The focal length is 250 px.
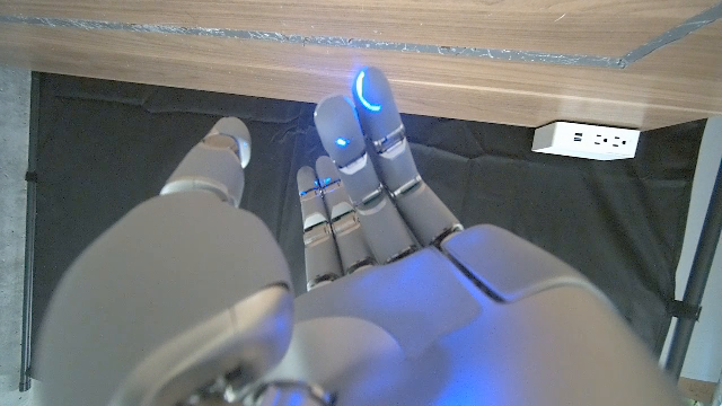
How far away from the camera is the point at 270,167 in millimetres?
592

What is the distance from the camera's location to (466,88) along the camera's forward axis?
1.247 ft

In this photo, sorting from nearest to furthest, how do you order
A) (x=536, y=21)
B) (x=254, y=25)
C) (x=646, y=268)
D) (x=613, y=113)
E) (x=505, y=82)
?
(x=536, y=21)
(x=254, y=25)
(x=505, y=82)
(x=613, y=113)
(x=646, y=268)

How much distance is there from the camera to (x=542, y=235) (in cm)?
51.7

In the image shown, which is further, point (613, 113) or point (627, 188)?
point (627, 188)

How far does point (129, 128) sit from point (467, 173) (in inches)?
32.88

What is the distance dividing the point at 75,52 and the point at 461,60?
0.690 meters

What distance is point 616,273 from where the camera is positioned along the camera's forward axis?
1.580ft

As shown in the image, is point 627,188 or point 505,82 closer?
point 505,82

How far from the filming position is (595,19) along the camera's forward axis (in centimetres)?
21.3

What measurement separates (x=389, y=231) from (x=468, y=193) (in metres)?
0.490

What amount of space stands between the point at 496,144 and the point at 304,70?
0.409m

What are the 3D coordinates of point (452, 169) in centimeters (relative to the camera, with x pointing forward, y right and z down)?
(54.3, 20.9, -7.8)

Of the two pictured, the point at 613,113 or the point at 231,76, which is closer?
the point at 613,113

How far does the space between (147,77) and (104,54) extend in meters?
0.103

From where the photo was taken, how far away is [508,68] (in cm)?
30.8

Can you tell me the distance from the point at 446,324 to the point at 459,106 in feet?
1.566

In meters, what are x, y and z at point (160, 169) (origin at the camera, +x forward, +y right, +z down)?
(0.633, -0.489, -0.091)

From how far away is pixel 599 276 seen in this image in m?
0.489

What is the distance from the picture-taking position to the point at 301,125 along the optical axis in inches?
22.82

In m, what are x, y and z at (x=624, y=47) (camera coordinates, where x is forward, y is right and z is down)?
(0.242, 0.258, -0.142)

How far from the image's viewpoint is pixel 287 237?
0.588 m

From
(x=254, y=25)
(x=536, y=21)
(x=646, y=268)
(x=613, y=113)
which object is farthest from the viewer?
(x=646, y=268)
